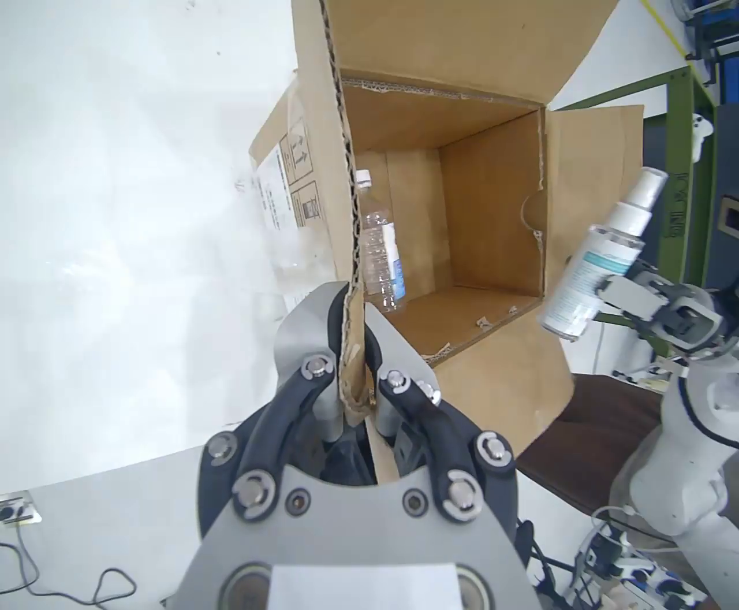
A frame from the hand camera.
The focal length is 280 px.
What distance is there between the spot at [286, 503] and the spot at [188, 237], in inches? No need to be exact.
13 inches

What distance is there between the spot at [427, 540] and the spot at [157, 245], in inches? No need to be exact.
14 inches

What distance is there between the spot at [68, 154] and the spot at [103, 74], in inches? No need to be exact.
3 inches

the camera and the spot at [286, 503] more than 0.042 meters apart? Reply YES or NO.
YES

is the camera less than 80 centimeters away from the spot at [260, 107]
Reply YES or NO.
YES

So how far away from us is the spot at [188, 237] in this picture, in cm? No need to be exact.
30 centimeters

